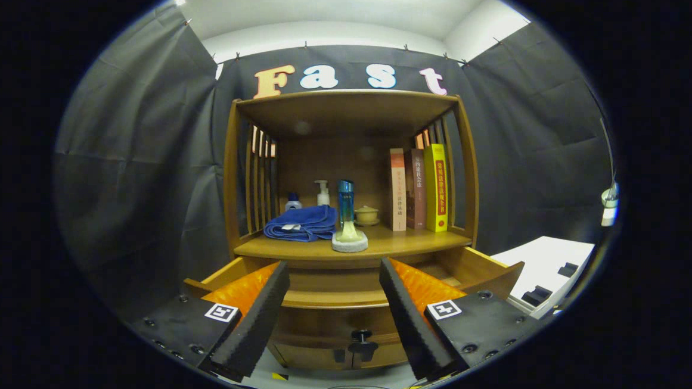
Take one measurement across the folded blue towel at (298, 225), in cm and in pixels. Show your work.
True size: about 20.6 cm
Opposite edges: (263, 229), (335, 221)
Apparent size = sqrt((335 - 263)^2 + (229 - 221)^2) = 72 px
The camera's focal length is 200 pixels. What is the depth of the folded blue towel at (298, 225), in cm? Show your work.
Distance from the camera = focal length * true size / apparent size = 200 * 20.6 / 72 = 57.2 cm
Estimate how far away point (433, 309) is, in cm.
6.3
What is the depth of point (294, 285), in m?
0.432
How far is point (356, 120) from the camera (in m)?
0.590
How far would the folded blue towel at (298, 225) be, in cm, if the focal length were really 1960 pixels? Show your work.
Distance from the camera = focal length * true size / apparent size = 1960 * 20.6 / 72 = 560.8 cm
